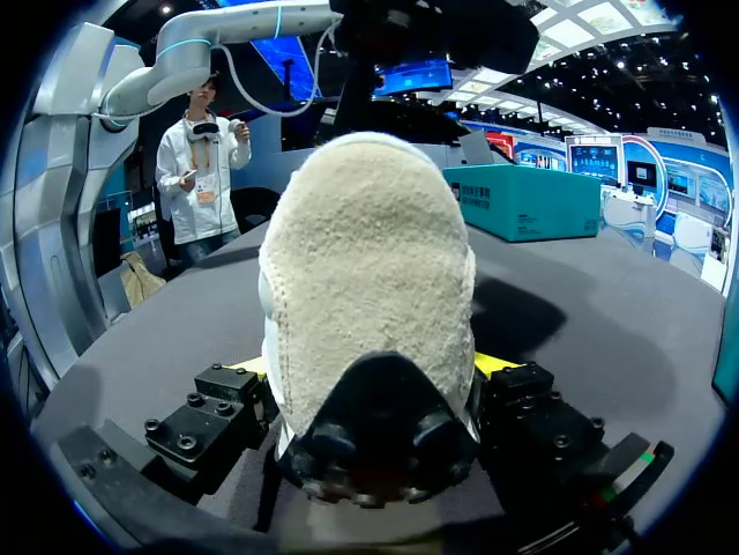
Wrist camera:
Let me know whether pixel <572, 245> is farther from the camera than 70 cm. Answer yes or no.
No
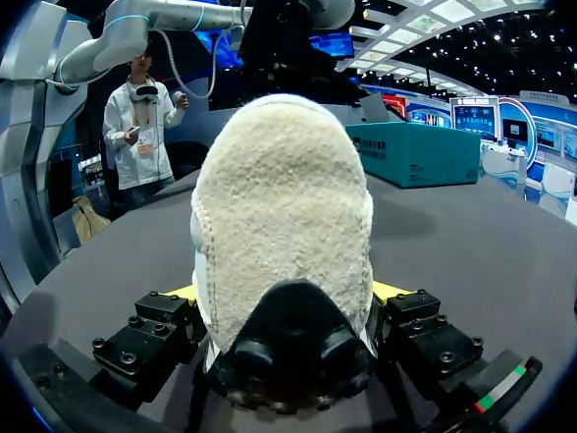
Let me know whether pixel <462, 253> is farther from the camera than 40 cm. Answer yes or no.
No
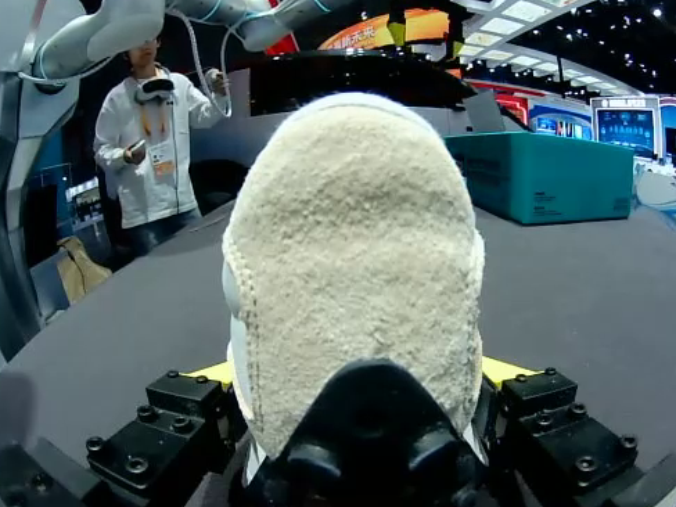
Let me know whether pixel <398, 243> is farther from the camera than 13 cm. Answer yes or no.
No
